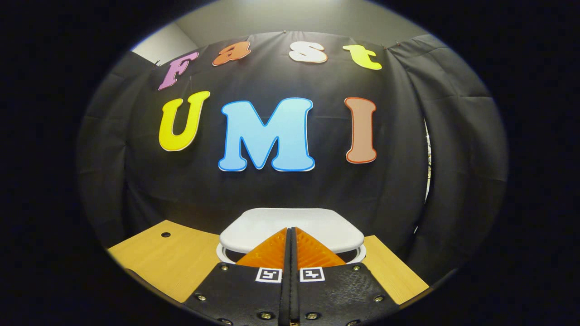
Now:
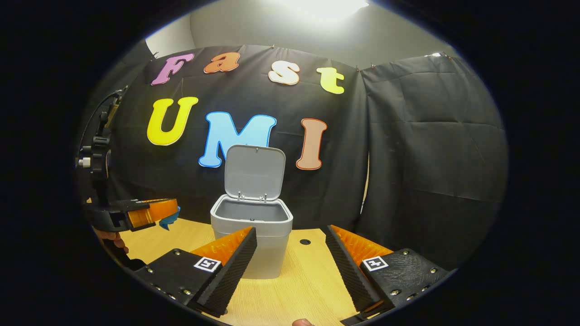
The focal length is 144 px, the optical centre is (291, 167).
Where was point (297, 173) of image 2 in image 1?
[347, 169]
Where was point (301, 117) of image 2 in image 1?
[343, 97]
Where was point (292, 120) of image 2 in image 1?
[332, 100]
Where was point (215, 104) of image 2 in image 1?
[231, 95]
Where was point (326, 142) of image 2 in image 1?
[379, 126]
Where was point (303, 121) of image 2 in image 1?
[347, 101]
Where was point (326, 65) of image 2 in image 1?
[351, 43]
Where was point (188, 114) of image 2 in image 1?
[200, 110]
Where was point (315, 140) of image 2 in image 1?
[365, 124]
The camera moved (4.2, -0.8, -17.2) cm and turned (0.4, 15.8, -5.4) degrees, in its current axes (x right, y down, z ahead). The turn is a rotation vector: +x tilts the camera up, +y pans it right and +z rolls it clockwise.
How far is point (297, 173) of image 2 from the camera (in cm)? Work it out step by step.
Same point in image 1: (347, 169)
Lens distortion: small
With the camera's turn undone = (347, 169) rotated by (-0.4, -15.8, 5.4) degrees = (304, 173)
Shift in x = 304 - 297 = 7 px, too small to triangulate
Depth by eye ≈ 73.9 cm
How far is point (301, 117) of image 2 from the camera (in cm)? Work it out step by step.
Same point in image 1: (343, 97)
Lens distortion: too large to triangulate
Depth by eye ≈ 69.8 cm
